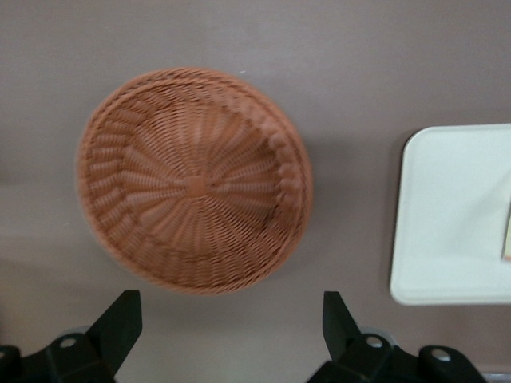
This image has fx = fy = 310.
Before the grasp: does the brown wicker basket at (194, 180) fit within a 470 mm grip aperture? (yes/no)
yes
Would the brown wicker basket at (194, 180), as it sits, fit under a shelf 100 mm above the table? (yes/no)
yes
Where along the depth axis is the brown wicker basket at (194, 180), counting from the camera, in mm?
426 mm
